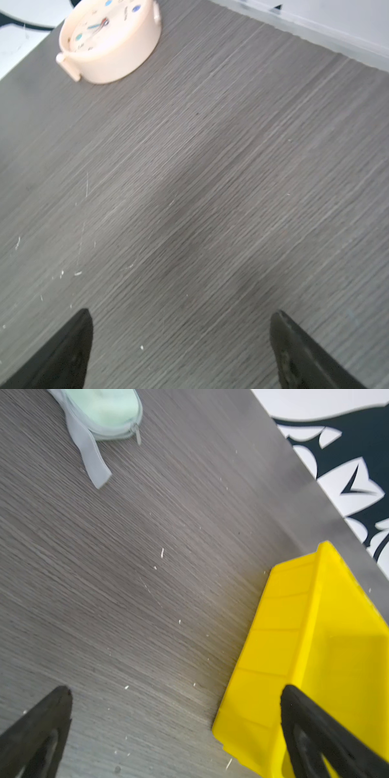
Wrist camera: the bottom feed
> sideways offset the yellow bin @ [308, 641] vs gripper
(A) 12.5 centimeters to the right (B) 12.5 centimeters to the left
A
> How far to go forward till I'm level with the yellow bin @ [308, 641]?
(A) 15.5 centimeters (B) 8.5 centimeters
B
